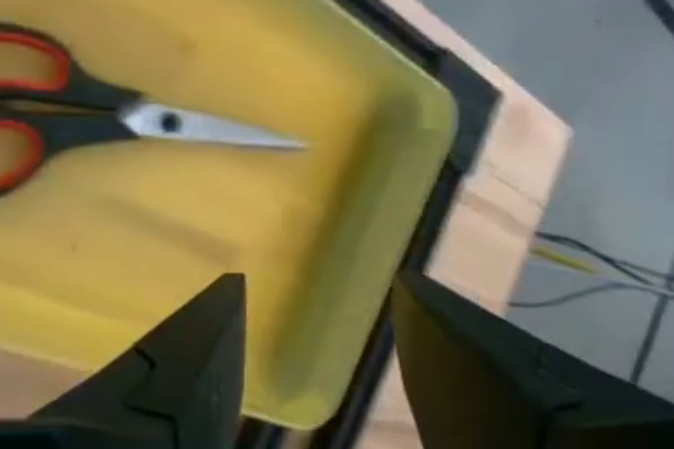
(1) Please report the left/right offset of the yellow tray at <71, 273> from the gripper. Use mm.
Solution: Left: 112 mm
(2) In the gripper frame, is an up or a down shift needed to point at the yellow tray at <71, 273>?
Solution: Down
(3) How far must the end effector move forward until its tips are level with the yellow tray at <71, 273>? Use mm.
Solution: Approx. 152 mm
